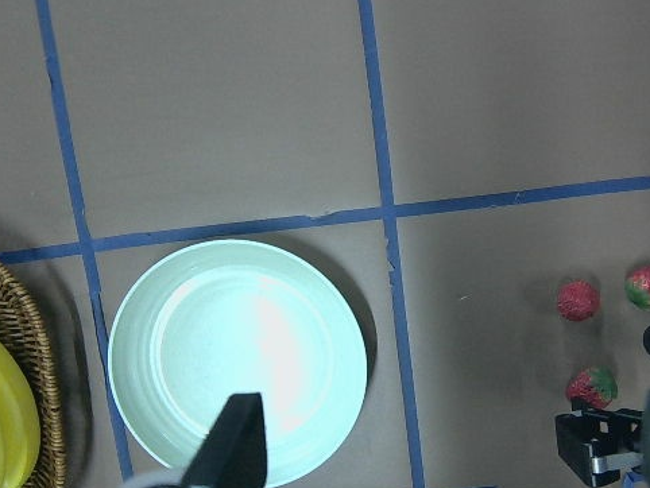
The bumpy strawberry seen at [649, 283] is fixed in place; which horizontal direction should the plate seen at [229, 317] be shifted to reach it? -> Right.
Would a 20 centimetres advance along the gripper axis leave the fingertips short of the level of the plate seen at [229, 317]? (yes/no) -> Yes.
